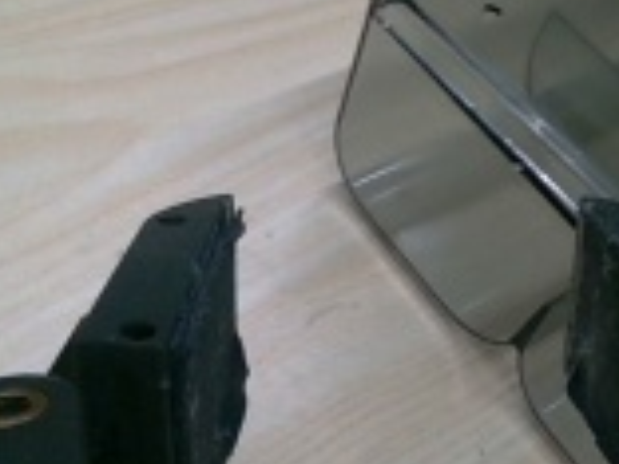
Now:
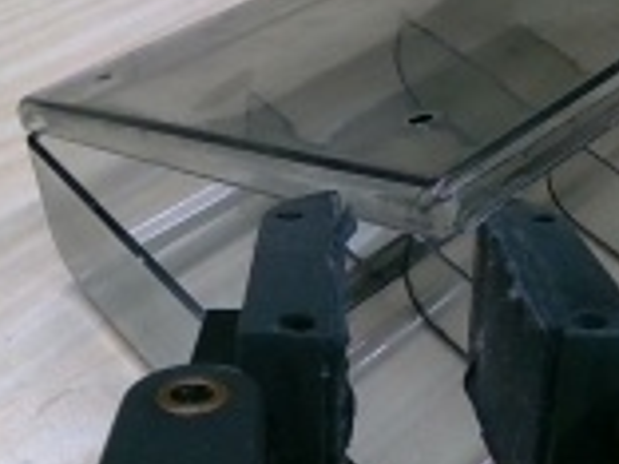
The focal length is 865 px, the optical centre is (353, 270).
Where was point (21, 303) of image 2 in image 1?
[281, 197]
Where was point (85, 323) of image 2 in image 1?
[351, 232]
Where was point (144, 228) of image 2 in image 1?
[407, 138]
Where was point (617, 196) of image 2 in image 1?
out of view
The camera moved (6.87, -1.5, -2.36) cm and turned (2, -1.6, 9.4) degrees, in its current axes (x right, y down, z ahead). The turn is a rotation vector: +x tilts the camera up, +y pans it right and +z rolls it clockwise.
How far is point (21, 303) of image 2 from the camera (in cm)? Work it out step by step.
Same point in image 1: (281, 197)
Lens distortion: small
Without the rotation = (281, 197) rotated by (-2, 1.6, -9.4) degrees = (297, 238)
Disparity in x = 297 − 21 = 276 px
Pixels from centre = 297 − 353 = -56 px
Depth = (focal length × move right − pixels from centre × move ahead) / disparity = (865 × 6.87 − (-56) × (-2.36)) / 276 = (5942.55 − 132.16) / 276 = 5810.39 / 276 = 21.1 cm
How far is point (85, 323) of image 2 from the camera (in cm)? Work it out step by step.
Same point in image 1: (351, 232)
Lens distortion: small
Without the rotation = (351, 232) rotated by (-2, 1.6, -9.4) degrees = (371, 261)
Disparity in x = 371 − 85 = 286 px
Pixels from centre = 371 − 353 = 18 px
Depth = (focal length × move right − pixels from centre × move ahead) / disparity = (865 × 6.87 − 18 × (-2.36)) / 286 = (5942.55 − (-42.48)) / 286 = 5985.03 / 286 = 20.9 cm
